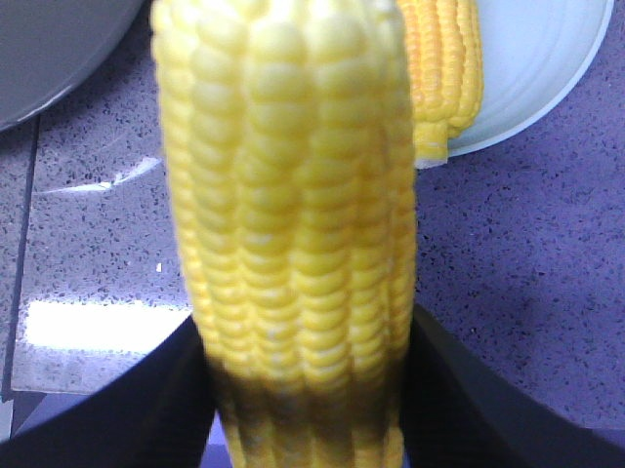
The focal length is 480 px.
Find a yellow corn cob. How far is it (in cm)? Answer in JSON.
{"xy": [285, 93], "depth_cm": 6.5}
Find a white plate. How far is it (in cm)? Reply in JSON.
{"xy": [541, 44], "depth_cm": 24.4}
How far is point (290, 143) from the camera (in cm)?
6.9
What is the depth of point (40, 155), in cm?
24.8
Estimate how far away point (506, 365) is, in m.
0.238
